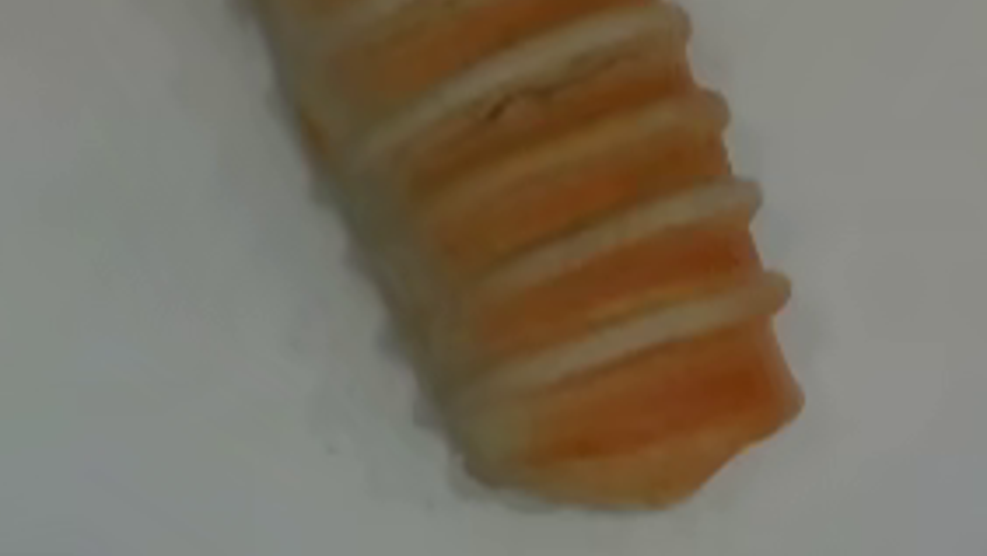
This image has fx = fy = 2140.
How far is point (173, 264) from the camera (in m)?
0.36
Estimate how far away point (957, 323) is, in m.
0.37
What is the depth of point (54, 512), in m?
0.35
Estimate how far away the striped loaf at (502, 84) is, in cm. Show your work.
Real size ≈ 5.8 cm
Opposite edges: (323, 163), (676, 9)
Size in the image = sqrt((676 - 323)^2 + (163 - 9)^2) = 385 px
Distance from the camera = focal length * real size / size in the image = 2140 * 5.8 / 385 = 32.2 cm
